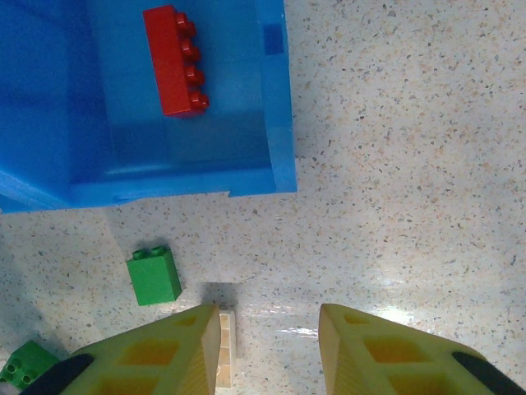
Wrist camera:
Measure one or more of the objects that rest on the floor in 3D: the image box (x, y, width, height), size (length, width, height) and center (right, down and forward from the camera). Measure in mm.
green toy block: [127, 246, 55, 60], [42, 34, 15], [-84, 60, 254] mm

